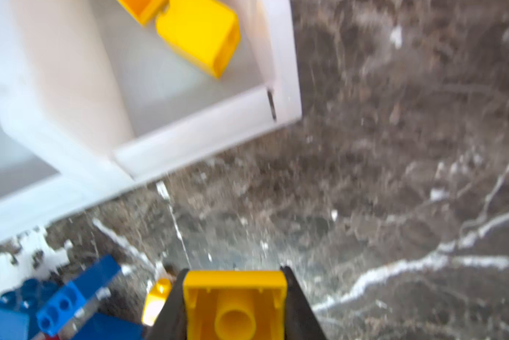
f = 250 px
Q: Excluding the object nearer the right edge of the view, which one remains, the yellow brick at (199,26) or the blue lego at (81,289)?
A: the blue lego
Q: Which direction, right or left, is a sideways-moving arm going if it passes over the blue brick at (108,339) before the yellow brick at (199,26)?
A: right
